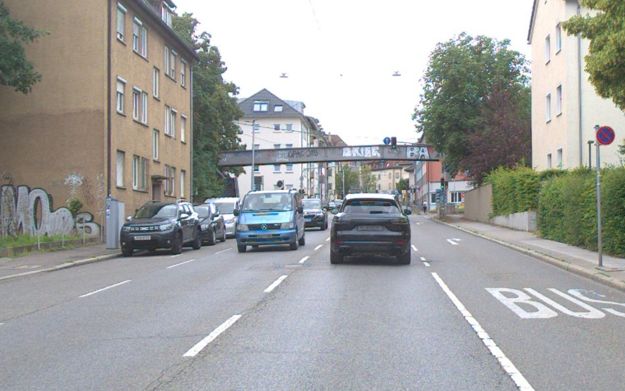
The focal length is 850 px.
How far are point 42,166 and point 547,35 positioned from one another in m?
25.3

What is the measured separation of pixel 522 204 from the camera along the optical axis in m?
37.9

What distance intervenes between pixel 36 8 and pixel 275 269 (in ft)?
62.4

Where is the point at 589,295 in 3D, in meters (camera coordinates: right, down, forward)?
(4.61, 1.59, 13.75)

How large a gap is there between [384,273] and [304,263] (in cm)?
326

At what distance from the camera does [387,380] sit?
7.09 m

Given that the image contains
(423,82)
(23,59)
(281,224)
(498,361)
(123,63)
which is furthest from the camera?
(423,82)

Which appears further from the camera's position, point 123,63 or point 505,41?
point 505,41

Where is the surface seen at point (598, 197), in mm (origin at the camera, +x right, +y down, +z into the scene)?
(7547, 50, 21814)

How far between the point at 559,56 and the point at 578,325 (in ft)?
105

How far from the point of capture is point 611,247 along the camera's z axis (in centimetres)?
2081

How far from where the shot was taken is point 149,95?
39.7m

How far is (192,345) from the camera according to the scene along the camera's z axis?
9.05m

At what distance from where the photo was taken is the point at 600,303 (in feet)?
41.4

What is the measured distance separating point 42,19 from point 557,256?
22.1 meters

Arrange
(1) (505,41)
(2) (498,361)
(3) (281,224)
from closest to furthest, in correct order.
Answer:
(2) (498,361)
(3) (281,224)
(1) (505,41)

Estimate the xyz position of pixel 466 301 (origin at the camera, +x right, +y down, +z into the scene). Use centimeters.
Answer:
(239, 157, 1299)

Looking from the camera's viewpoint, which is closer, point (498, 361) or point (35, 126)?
point (498, 361)

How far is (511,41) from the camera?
5734 centimetres

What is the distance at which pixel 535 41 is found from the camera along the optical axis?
46.5 metres

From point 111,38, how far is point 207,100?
2572 cm

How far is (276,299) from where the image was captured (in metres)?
13.3

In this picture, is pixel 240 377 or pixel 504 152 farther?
pixel 504 152
